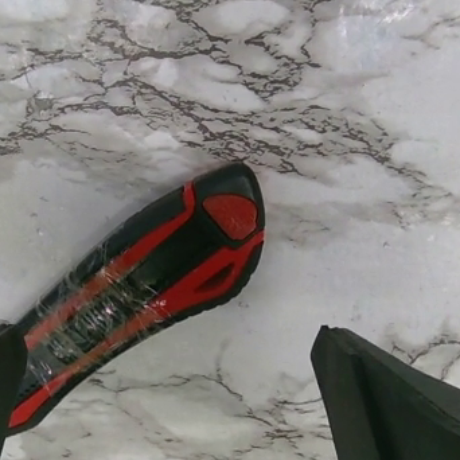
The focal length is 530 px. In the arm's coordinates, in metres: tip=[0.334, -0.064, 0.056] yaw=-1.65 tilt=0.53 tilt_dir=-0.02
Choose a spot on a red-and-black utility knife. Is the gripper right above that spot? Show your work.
Red-and-black utility knife: at (183, 256)
Going straight down, the gripper lands at: (174, 304)
Offset right in the picture ≈ 0.003 m
Offset up in the picture ≈ 0.017 m
Picture right, in the arm's axes = (cos(yaw), sin(yaw)) = (cos(-1.65), sin(-1.65)) = (-0.079, -0.997)
Picture up, in the arm's axes = (-sin(yaw), cos(yaw)) = (0.997, -0.079)
Move = offset right * picture right + offset up * picture up = 0.003 * (-0.079, -0.997) + 0.017 * (0.997, -0.079) = (0.017, -0.004) m
Goal = tip + move = (0.334, -0.064) + (0.017, -0.004) = (0.351, -0.068) m
Distance to move = sqrt(0.017^2 + (-0.004)^2) = 0.017 m
Lined up (within 0.02 m)? 0.017 < 0.02, so yes
